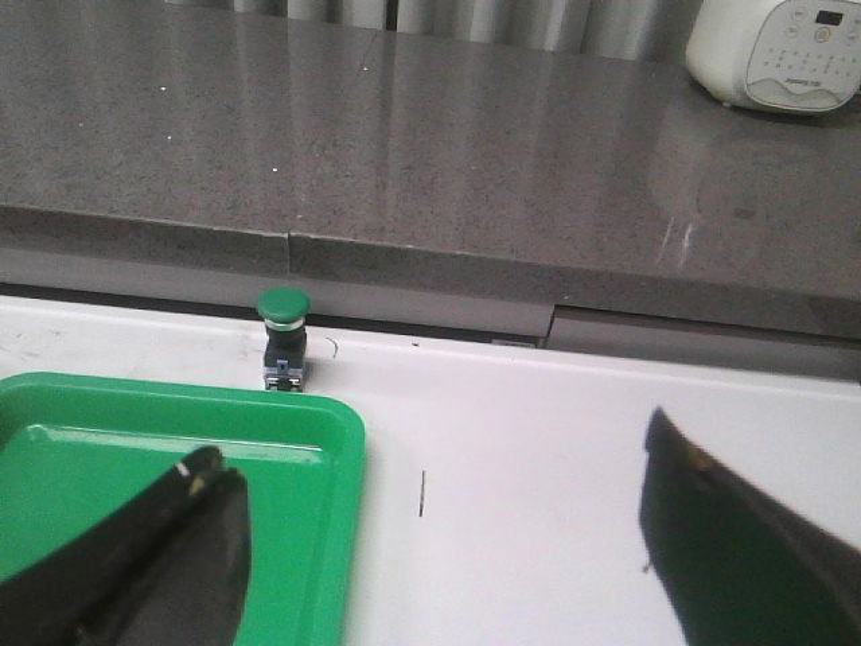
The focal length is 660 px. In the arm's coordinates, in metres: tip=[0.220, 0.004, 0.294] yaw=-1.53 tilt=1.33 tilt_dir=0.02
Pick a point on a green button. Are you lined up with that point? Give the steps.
Green button: pixel (283, 306)
Going straight down, the gripper lands: below the picture
Offset right in the picture: about -0.097 m
Offset up in the picture: about 0.319 m
Picture right, in the arm's axes = (cos(yaw), sin(yaw)) = (cos(-1.53), sin(-1.53)) = (0.041, -0.999)
Picture up, in the arm's axes = (-sin(yaw), cos(yaw)) = (0.999, 0.041)
Move = offset right * picture right + offset up * picture up = -0.097 * (0.041, -0.999) + 0.319 * (0.999, 0.041) = (0.315, 0.110) m
Target = tip + move = (0.220, 0.004) + (0.315, 0.110) = (0.535, 0.114) m
Length of the move = sqrt(0.315^2 + 0.110^2) = 0.334 m
Lined up (within 0.02 m)? 0.334 >= 0.02, so no
